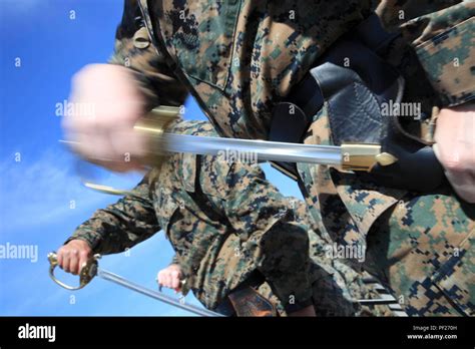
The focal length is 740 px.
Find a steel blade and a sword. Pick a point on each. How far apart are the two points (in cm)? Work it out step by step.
Steel blade: at (248, 148), depth ≈ 107.9 cm
Sword: at (253, 146), depth ≈ 107.5 cm
Difference across the image ≈ 0.8 cm
Depth difference = 107.9 − 107.5 = 0.4 cm
Total distance = √(difference across the image² + depth difference²) = √(0.8² + 0.4²) = 0.9 cm
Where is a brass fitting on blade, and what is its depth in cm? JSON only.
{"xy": [156, 131], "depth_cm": 101.7}
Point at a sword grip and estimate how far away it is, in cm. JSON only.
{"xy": [83, 274], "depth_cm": 232.3}
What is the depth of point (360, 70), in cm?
102.3
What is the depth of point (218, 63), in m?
1.09
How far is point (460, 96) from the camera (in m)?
0.96
